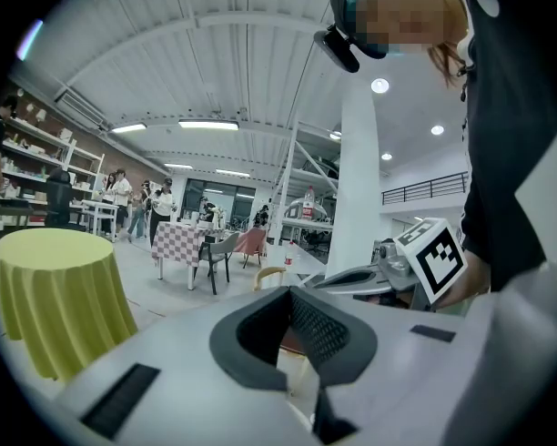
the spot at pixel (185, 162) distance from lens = 4232 mm
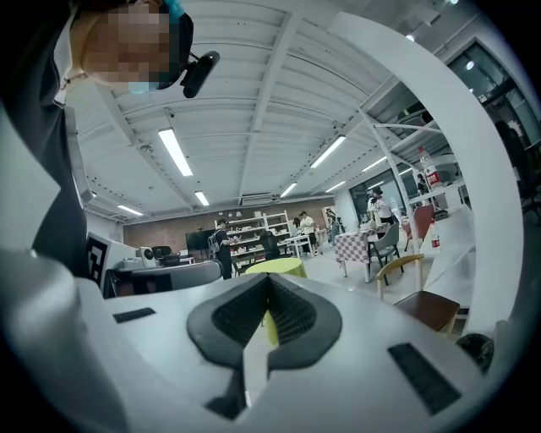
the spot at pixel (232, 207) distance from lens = 5206 mm
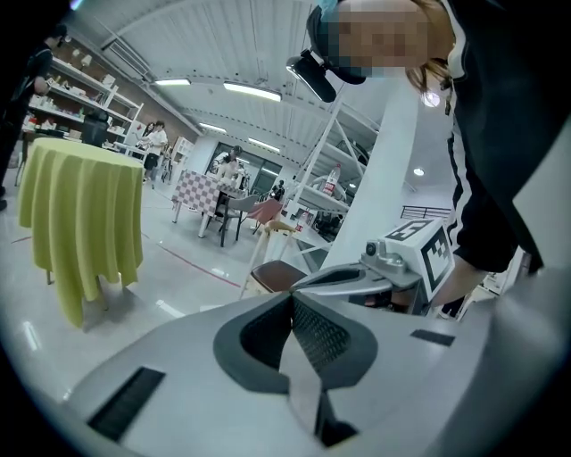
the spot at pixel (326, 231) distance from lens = 4404 mm
